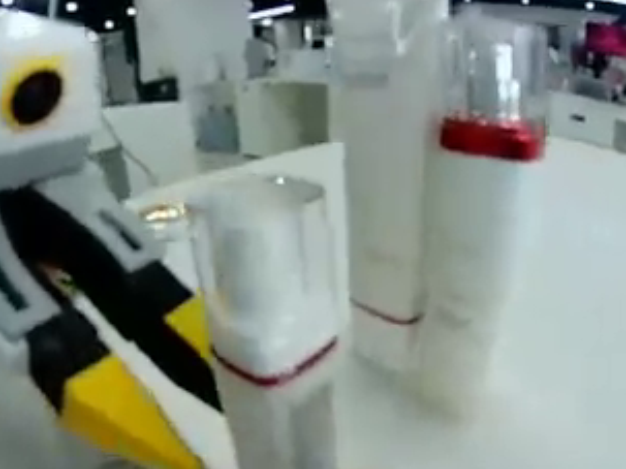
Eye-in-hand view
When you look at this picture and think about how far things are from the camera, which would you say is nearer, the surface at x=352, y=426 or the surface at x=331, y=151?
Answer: the surface at x=352, y=426
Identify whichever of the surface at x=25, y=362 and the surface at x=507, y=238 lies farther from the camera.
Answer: the surface at x=507, y=238
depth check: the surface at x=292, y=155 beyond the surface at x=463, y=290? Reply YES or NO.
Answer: YES
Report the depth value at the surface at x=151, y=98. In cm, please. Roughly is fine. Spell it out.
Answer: four hundred four centimetres
